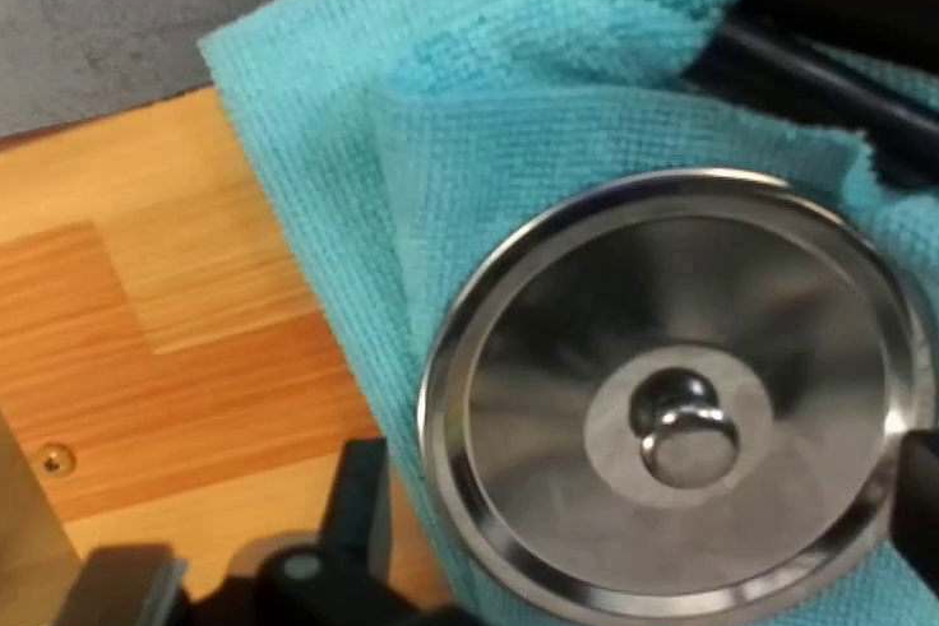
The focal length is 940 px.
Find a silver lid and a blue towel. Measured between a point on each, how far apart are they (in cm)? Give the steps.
Silver lid: at (678, 388), depth ≈ 16.3 cm
Blue towel: at (452, 88), depth ≈ 15.8 cm
Gap in the image plane ≈ 6.4 cm
Depth gap = 16.3 − 15.8 = 0.5 cm
Total distance = √(gap in the image plane² + depth gap²) = √(6.4² + 0.5²) = 6.4 cm
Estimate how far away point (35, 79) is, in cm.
74.5
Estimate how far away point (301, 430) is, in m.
0.202
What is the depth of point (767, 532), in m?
0.172
